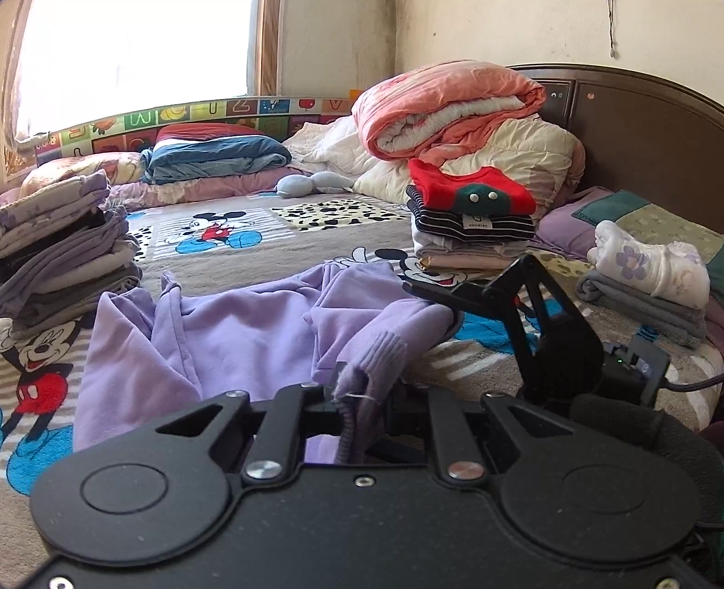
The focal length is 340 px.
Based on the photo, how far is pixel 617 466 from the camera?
50mm

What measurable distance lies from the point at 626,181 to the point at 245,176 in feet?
4.199

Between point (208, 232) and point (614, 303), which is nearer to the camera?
point (614, 303)

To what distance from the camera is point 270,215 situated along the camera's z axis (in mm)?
843

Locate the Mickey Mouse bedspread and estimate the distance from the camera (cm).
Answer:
(213, 234), 70.2 cm

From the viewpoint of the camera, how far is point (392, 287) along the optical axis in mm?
431

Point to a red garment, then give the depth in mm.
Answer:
(469,211), 499 mm

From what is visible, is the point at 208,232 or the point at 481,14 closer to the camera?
the point at 208,232

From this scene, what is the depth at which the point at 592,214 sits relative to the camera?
0.649 m

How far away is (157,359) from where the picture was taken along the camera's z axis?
21.8 centimetres

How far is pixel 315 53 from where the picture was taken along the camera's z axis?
1.503m

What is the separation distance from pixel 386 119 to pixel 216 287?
69.1 centimetres

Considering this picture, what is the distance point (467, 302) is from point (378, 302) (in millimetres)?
243

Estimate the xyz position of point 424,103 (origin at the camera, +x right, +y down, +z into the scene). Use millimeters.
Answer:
(174, -536, 846)

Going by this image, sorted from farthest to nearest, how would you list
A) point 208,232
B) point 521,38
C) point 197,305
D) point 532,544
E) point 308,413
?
1. point 521,38
2. point 208,232
3. point 197,305
4. point 308,413
5. point 532,544

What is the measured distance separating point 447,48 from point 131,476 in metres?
1.865

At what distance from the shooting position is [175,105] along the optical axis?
4.115 feet

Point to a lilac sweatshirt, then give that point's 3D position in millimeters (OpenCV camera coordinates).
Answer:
(236,344), at (-123, 49, 318)

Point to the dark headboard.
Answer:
[639,124]

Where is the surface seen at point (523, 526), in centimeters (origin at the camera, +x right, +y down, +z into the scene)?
(2.7, 3.9, 4.2)

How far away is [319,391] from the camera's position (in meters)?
0.107
